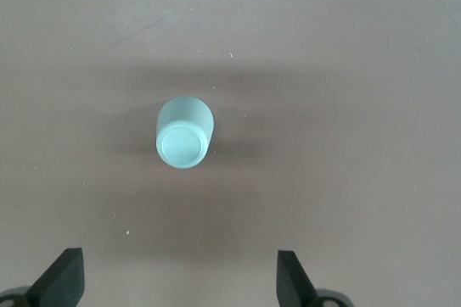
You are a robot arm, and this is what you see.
Q: Is the mint green cup at pixel column 182, row 132 leftwards compared to the claw? Write 1 for yes and 0 for no.
A: 1
Q: Where does the mint green cup at pixel column 182, row 132 lie vertically with respect to the gripper's line of approach, according to the wrist camera, in metres?
A: Viewed through the wrist-mounted camera, the mint green cup at pixel column 182, row 132 is displaced vertically from the gripper's boresight by 0.044 m up.
Q: Approach-axis distance from fingertips to the mint green cup at pixel column 182, row 132, please. [metres]
A: The approach depth from the fingertips to the mint green cup at pixel column 182, row 132 is about 0.192 m.
